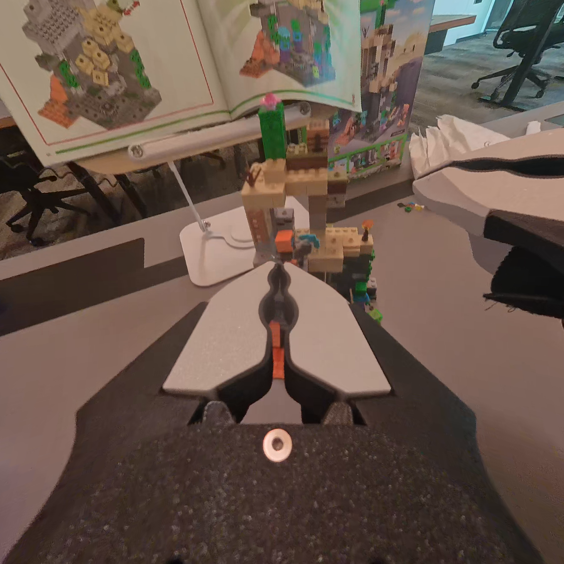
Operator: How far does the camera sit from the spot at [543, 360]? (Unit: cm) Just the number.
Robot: 23.4
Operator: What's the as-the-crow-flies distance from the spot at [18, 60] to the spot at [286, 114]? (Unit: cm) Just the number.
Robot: 24.4
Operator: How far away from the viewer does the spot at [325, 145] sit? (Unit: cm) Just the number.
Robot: 17.5
